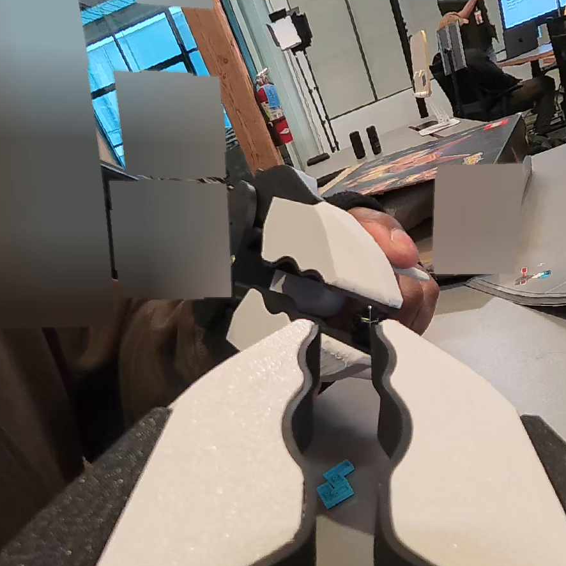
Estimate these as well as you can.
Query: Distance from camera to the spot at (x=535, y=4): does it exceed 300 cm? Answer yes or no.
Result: yes
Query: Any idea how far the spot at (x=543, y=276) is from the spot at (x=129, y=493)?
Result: 37.7 cm
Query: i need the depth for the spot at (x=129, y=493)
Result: 7.7 cm
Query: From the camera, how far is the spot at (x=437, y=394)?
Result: 9.5 cm
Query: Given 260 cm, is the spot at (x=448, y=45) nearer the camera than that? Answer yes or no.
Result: no
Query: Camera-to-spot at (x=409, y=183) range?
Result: 52.4 cm
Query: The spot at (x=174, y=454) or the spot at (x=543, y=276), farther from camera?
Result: the spot at (x=543, y=276)
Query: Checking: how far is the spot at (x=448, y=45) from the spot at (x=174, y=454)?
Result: 425.2 cm
